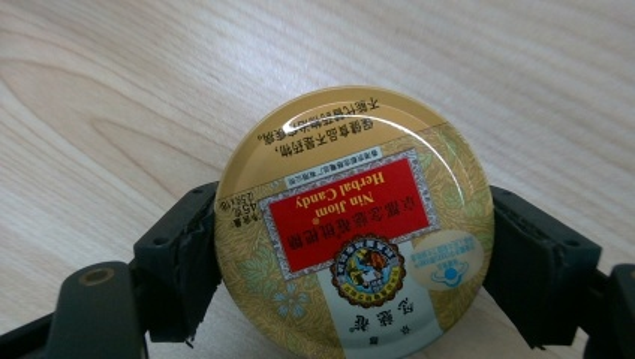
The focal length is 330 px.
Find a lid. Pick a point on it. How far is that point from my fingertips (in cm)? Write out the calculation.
Where the fingertips would meet: pixel (342, 198), depth: about 11.2 cm
Lid: pixel (355, 213), depth: about 7.2 cm
Ahead = object depth - fingertip depth = 7.2 - 11.2 = -4.0 cm
Right of the fingertips: about 0.0 cm
Down from the fingertips: about 0.1 cm
Distance = sqrt(ahead^2 + right^2 + down^2) = sqrt((-4.0)^2 + 0.0^2 + 0.1^2) = 4.0 cm
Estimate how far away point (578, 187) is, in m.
0.109
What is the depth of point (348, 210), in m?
0.072
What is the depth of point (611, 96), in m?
0.109
